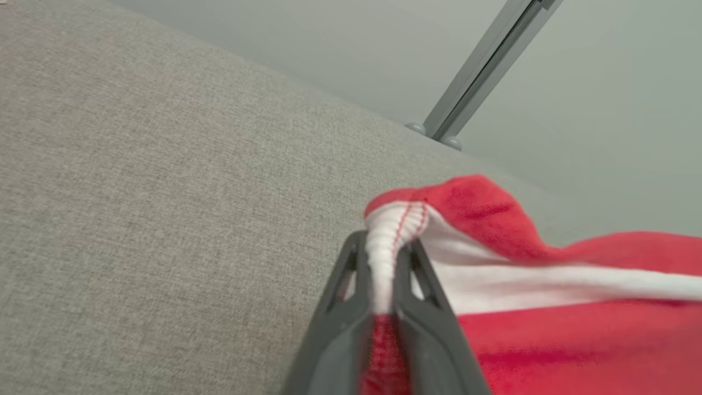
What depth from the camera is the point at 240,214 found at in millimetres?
201

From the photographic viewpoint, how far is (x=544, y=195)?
40.7 cm

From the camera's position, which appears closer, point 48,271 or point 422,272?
point 422,272

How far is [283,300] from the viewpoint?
0.178 metres

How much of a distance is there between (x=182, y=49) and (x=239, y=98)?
5.4 cm

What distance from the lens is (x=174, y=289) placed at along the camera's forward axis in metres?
0.162

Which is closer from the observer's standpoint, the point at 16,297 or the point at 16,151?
the point at 16,297

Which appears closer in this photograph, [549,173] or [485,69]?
[485,69]

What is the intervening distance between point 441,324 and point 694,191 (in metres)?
0.935

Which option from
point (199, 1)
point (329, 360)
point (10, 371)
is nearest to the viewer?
point (329, 360)

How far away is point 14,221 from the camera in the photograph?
0.156m

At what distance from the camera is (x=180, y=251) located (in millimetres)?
175

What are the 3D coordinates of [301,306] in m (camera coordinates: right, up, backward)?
(-0.020, -0.046, -0.179)

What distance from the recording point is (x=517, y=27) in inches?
22.79

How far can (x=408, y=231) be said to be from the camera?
0.321 feet

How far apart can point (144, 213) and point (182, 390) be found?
0.246 ft

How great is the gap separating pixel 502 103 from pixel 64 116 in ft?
1.951

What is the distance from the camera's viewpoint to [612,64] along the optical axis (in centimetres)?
60.4

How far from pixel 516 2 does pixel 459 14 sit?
0.250 ft

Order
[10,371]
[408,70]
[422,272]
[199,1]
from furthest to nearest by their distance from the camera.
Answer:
[408,70] → [199,1] → [10,371] → [422,272]

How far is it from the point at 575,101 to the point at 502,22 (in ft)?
0.611

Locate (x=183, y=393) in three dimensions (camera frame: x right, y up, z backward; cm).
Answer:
(-5.3, -6.3, -13.9)

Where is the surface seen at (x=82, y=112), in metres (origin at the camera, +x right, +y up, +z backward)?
(-0.122, 0.039, -0.207)
